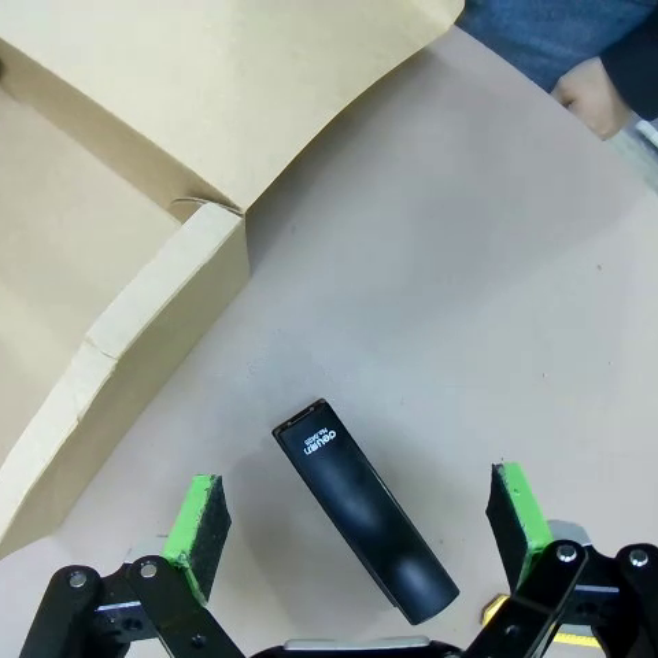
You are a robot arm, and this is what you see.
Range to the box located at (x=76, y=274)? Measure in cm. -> The camera is 25.1 cm from the box located at (x=76, y=274).
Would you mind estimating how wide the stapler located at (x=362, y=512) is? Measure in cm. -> Somewhere near 2.9 cm.
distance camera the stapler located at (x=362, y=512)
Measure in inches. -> 8.3 in.
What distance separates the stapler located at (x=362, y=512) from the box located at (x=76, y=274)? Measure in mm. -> About 198 mm.
